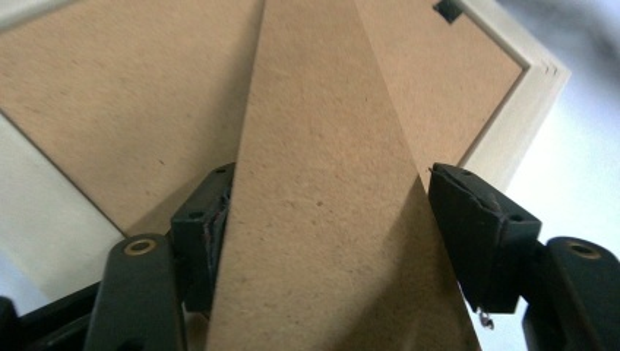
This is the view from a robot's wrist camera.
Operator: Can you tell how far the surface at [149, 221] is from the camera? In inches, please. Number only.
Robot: 3.8
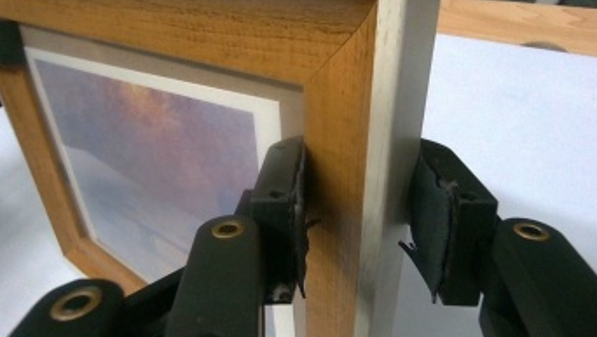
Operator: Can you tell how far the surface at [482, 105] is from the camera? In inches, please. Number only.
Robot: 10.9
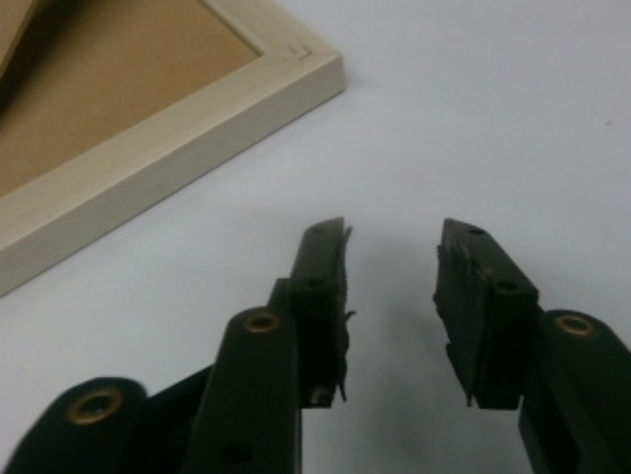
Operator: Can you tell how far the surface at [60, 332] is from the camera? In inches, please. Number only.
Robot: 5.9
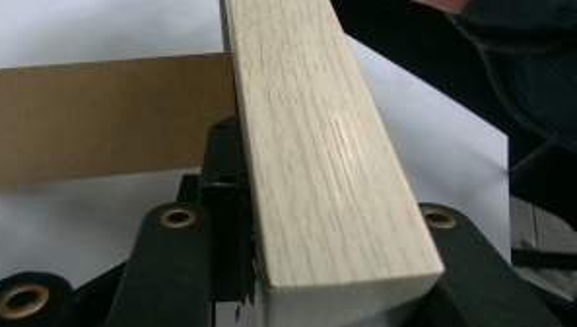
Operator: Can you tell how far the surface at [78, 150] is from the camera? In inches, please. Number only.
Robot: 7.9
